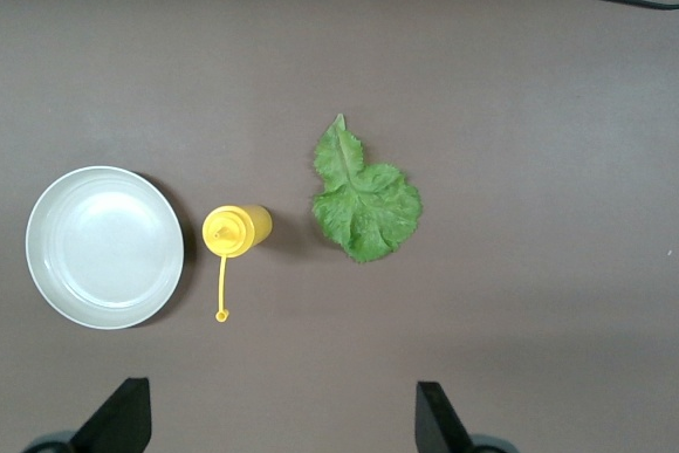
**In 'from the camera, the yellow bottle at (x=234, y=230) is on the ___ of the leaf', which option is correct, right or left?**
left

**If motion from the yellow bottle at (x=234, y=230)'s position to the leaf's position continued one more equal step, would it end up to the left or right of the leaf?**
right

